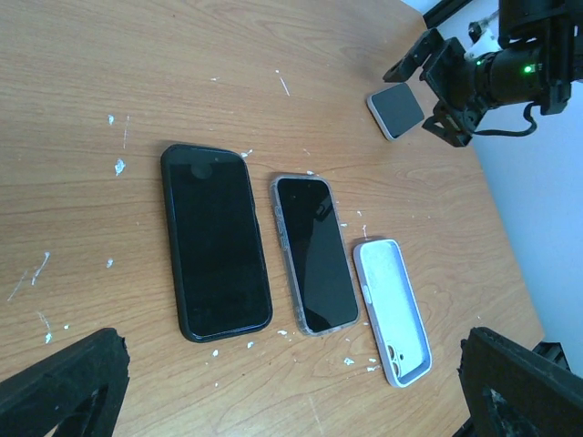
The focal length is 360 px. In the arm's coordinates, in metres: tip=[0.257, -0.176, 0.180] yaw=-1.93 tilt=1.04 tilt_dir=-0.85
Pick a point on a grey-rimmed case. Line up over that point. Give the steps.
Grey-rimmed case: pixel (298, 309)
Where the gripper would land: (117, 368)
Offset right in the image ≈ 0.138 m
Offset up in the image ≈ 0.052 m
Image right, in the arm's axes = (cos(yaw), sin(yaw)) = (cos(-1.93), sin(-1.93)) = (-0.352, -0.936)
Image up, in the arm's axes = (-sin(yaw), cos(yaw)) = (0.936, -0.352)
Move = offset right × image right + offset up × image up = 0.138 × (-0.352, -0.936) + 0.052 × (0.936, -0.352) = (0.000, -0.147) m
Target = tip + move = (0.257, -0.176) + (0.000, -0.147) = (0.257, -0.323) m
Distance to move = √(0.000² + (-0.147)²) = 0.147 m
Lined up before moving (within 0.02 m)? 0.147 ≥ 0.02, so no
